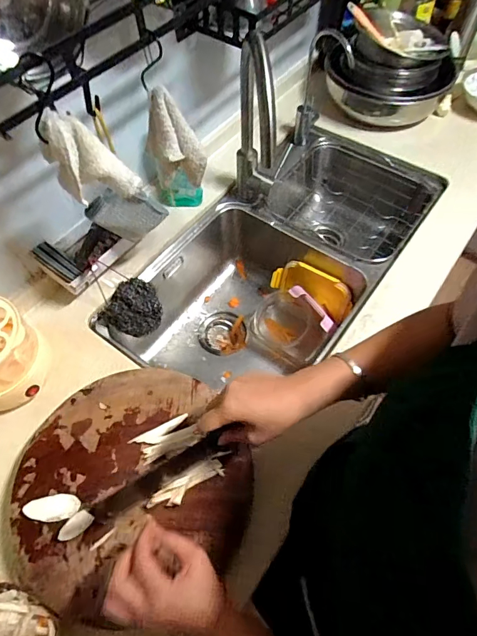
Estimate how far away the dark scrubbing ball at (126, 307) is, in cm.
76.3
